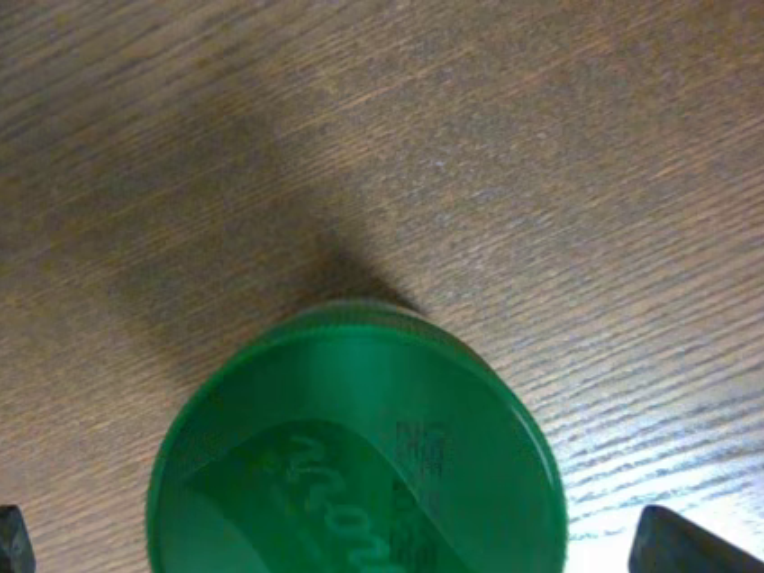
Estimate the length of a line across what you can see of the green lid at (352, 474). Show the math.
Physical span ≈ 6.2 cm
Edges: (154, 474), (557, 474)
Apparent span = 557 - 154 = 403 px
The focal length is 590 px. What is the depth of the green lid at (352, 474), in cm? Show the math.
Depth = focal length · physical span / apparent span = 590 · 6.2 / 403 = 9.1 cm
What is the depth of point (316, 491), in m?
0.090
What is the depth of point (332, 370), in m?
0.088
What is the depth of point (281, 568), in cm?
9.1
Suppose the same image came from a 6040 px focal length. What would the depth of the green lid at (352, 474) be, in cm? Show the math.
Depth = focal length · physical span / apparent span = 6040 · 6.2 / 403 = 92.9 cm
